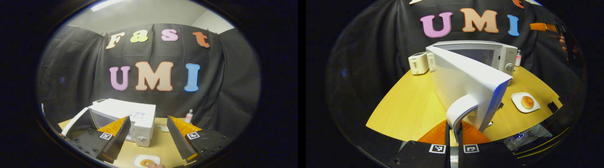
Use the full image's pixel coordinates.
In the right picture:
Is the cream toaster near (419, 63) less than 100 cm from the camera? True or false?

true

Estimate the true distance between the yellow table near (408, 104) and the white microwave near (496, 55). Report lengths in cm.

roughly 48.7 cm

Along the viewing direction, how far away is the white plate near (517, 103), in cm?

roughly 31.1 cm

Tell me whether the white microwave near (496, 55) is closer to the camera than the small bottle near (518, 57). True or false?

true

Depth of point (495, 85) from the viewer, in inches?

roughly 2.9 in

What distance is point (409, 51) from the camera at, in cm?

roughly 80.3 cm

